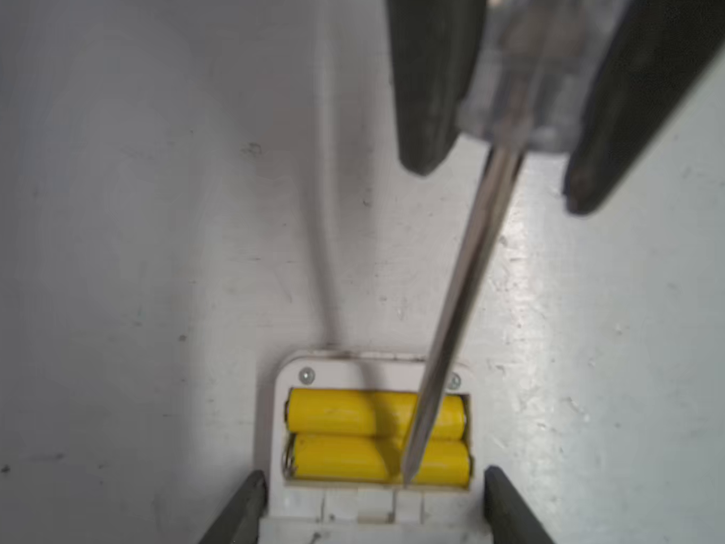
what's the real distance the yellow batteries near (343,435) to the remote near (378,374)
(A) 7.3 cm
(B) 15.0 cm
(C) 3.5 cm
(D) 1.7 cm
D
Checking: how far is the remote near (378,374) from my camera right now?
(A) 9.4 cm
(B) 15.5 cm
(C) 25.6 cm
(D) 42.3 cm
A
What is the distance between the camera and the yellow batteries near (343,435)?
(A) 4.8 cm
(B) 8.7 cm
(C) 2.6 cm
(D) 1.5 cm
B
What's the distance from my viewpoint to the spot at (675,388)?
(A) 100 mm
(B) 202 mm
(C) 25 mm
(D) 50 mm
A
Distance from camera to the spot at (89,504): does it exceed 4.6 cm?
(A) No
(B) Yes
B
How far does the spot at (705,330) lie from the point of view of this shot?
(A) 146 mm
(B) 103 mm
B
